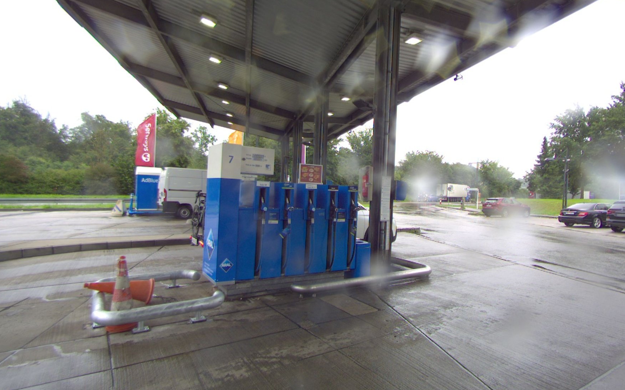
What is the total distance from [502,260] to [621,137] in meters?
49.6

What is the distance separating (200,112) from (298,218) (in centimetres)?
1768

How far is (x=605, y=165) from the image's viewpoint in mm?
45670

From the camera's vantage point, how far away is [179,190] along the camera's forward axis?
1724 cm

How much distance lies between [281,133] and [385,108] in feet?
58.1

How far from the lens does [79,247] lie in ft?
26.5

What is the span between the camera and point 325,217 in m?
5.53

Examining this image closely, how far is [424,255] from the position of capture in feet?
26.1

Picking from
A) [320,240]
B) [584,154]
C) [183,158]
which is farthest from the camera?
[584,154]

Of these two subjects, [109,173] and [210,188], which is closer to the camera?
[210,188]

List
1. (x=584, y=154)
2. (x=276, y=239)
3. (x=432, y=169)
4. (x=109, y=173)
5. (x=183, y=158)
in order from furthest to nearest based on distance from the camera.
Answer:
(x=432, y=169)
(x=584, y=154)
(x=183, y=158)
(x=109, y=173)
(x=276, y=239)

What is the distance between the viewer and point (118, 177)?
4051cm

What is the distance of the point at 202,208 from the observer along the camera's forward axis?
4669 millimetres

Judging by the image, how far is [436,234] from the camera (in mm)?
12399

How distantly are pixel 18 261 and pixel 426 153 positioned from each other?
78112 mm

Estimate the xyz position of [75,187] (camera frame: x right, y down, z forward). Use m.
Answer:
(-25.37, -0.81, 38.23)

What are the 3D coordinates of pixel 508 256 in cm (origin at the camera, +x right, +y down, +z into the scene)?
(475, 142, 838)

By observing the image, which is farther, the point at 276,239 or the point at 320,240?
the point at 320,240

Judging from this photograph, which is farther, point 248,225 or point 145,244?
point 145,244

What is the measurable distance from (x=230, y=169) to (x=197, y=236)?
0.94 m

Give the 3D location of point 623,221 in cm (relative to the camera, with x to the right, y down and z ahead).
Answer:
(1489, 121, 1639)

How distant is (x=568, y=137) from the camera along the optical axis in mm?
46512

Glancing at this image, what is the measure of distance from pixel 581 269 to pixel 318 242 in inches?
218
